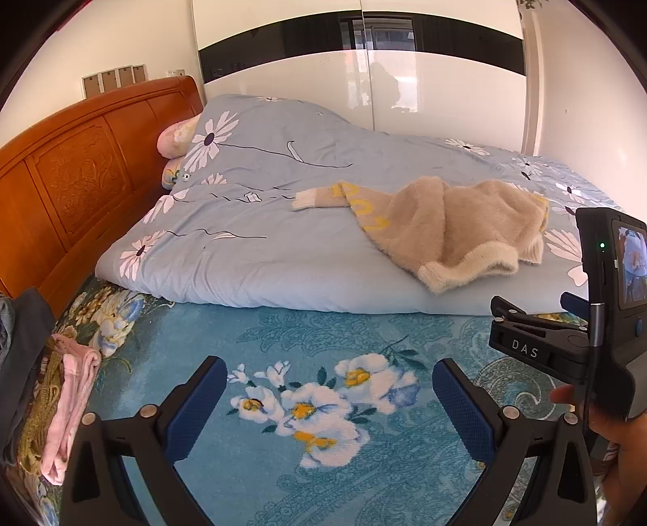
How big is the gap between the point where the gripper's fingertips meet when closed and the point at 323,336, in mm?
204

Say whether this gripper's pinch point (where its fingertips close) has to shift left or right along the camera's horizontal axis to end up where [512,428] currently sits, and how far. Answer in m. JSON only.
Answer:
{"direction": "right", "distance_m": 0.059}

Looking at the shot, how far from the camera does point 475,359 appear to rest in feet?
0.869

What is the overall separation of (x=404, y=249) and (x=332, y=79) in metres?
1.353

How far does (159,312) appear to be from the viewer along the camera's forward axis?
0.397m

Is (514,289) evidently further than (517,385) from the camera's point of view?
Yes

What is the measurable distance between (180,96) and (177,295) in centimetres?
120.1

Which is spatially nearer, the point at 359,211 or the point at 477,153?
the point at 359,211

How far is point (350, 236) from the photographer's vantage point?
0.420 metres

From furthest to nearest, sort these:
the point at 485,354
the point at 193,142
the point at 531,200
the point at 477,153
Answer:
the point at 477,153 → the point at 193,142 → the point at 531,200 → the point at 485,354

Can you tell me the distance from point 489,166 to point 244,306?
2.925ft

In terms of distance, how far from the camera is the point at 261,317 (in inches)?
14.46

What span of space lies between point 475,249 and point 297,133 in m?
0.710

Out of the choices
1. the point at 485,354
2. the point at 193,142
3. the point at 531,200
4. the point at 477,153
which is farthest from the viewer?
the point at 477,153

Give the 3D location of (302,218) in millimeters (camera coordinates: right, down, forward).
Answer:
(-49, -131, 486)

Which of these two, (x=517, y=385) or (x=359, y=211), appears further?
(x=359, y=211)

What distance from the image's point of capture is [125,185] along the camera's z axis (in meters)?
0.664

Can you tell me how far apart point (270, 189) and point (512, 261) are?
0.572 m

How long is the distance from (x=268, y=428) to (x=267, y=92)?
1647 millimetres

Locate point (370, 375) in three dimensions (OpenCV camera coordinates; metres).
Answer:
(0.051, 0.109, 0.279)

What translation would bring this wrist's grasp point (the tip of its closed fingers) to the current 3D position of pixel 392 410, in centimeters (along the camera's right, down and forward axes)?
(7.2, 10.4, 11.3)

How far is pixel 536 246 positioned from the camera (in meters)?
0.302

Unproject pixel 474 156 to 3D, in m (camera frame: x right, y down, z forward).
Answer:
(0.571, -0.494, 0.753)

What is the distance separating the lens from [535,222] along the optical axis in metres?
0.287

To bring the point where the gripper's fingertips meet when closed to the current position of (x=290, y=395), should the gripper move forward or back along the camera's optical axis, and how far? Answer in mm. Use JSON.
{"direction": "forward", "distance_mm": 143}

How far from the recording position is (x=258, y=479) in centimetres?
19.8

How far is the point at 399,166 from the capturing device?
2.319 ft
